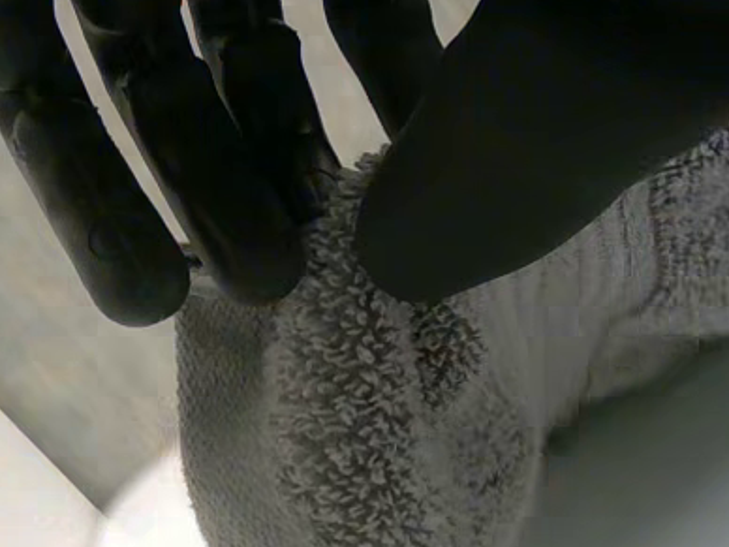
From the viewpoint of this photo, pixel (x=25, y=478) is 61.9 cm away.
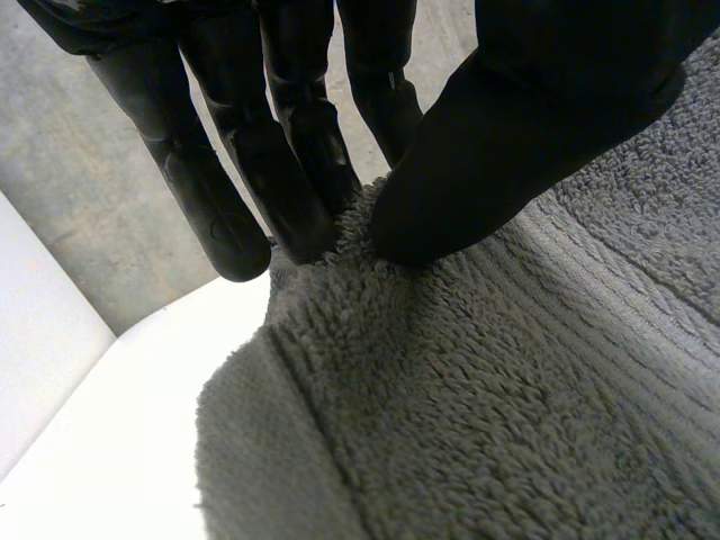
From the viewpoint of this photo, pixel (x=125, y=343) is 51.1 cm away.
